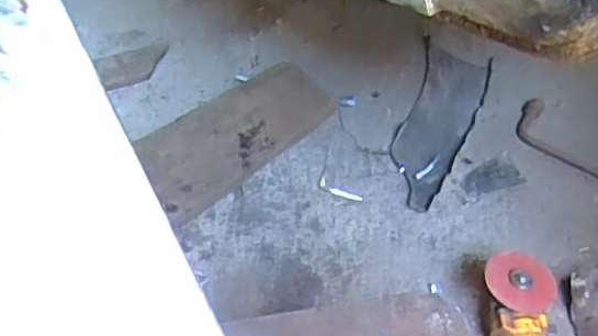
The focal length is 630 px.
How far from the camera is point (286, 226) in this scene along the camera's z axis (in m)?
0.950

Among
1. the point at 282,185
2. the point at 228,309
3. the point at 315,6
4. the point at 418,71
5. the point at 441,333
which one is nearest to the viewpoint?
the point at 441,333

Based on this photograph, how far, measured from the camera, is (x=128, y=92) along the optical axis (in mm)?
1125

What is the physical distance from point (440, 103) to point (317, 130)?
24.3cm

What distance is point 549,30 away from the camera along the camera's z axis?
0.557m

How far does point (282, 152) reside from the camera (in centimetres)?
102.6

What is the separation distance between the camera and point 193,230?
93.3 centimetres

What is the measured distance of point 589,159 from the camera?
1098 millimetres

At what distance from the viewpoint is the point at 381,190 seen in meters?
1.013

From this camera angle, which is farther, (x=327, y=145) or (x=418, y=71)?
(x=418, y=71)

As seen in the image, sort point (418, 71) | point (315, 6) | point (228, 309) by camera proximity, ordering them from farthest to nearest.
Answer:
1. point (315, 6)
2. point (418, 71)
3. point (228, 309)

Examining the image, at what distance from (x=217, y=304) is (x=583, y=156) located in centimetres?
68.9

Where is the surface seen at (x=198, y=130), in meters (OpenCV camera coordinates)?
(-0.165, -0.062, 1.022)

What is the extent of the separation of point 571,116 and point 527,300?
1.645 feet

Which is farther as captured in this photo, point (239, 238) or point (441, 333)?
point (239, 238)

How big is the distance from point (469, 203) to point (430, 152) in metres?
0.113

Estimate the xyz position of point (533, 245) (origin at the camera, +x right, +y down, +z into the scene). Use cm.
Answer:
(36.4, 12.0, 97.3)

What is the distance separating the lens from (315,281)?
89.4cm

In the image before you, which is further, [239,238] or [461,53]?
[461,53]

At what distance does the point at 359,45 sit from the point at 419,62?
0.128 meters

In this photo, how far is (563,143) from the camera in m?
1.117

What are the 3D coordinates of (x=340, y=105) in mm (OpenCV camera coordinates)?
(75, -111, 1123)

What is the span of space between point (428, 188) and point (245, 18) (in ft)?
1.791
